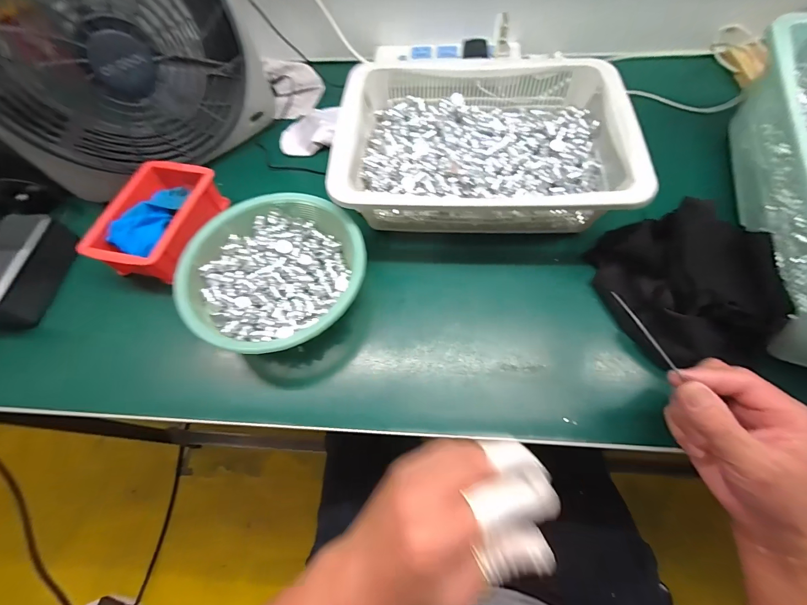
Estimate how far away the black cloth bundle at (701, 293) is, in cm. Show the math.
Edge pixels: (592, 283), (783, 283)
True span ~ 18.5 cm
Span in the image = 783 - 592 = 191 px
Focal length ~ 340 px
Distance = focal length * true span / span in the image = 340 * 18.5 / 191 = 32.9 cm
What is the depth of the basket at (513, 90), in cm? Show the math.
Edge pixels: (325, 173), (657, 175)
True span ~ 40.5 cm
Span in the image = sqrt((657 - 325)**2 + (175 - 173)**2) = 332 px
Distance = focal length * true span / span in the image = 340 * 40.5 / 332 = 41.5 cm
